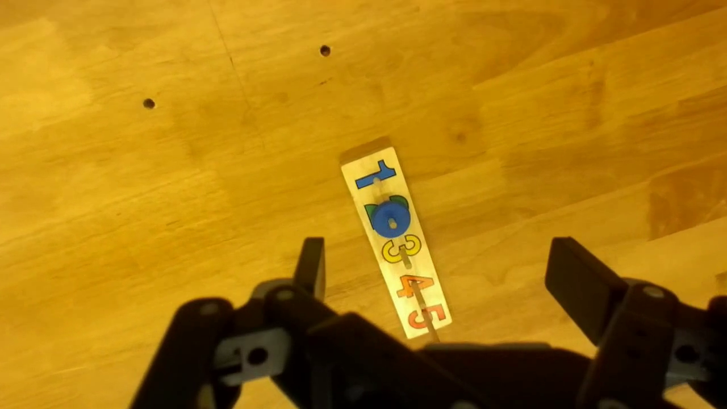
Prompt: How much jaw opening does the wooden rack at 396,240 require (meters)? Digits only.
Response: 0.054

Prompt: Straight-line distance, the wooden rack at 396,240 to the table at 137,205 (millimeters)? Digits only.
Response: 252

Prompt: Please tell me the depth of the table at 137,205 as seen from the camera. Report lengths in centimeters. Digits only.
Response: 39.3

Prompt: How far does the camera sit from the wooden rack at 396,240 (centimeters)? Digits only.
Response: 42.8

